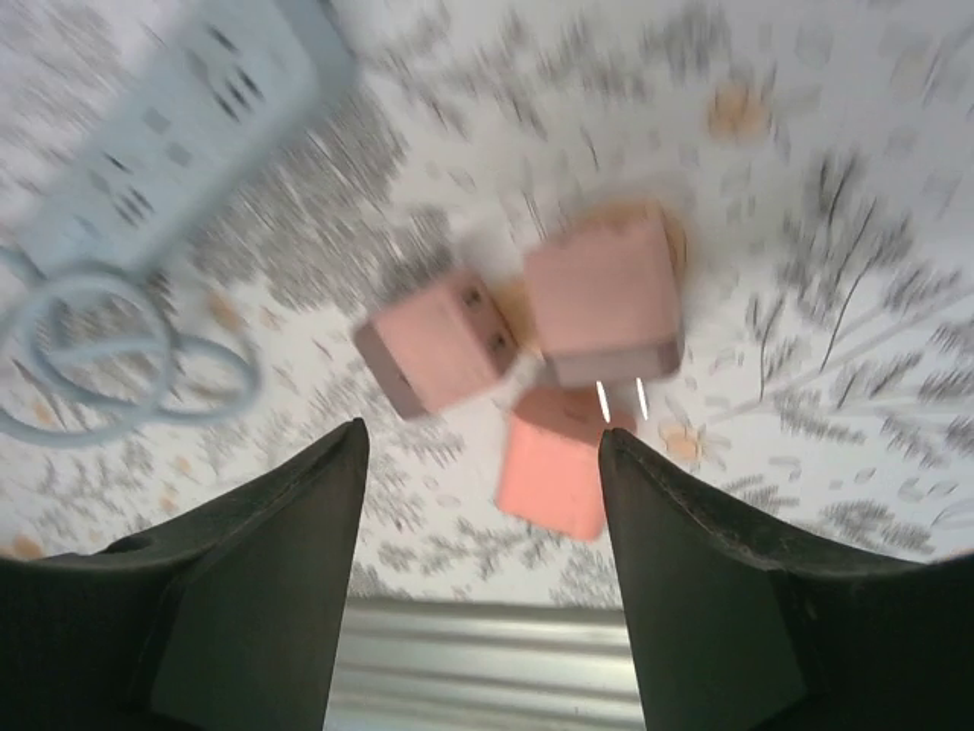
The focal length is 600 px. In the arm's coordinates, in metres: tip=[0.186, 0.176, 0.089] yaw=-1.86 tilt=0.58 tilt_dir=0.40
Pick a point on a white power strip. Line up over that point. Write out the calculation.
White power strip: pixel (248, 67)
Where the gripper would land: (543, 365)
Offset right in the picture ≈ -0.095 m
Offset up in the picture ≈ 0.085 m
Picture right, in the arm's axes = (cos(yaw), sin(yaw)) = (cos(-1.86), sin(-1.86)) = (-0.285, -0.958)
Picture up, in the arm's axes = (-sin(yaw), cos(yaw)) = (0.958, -0.285)
Move = offset right × picture right + offset up × picture up = -0.095 × (-0.285, -0.958) + 0.085 × (0.958, -0.285) = (0.109, 0.067) m
Target = tip + move = (0.186, 0.176) + (0.109, 0.067) = (0.295, 0.243) m
Distance to move = √(0.109² + 0.067²) = 0.128 m
Lined up before moving (within 0.02 m)? 0.128 ≥ 0.02, so no
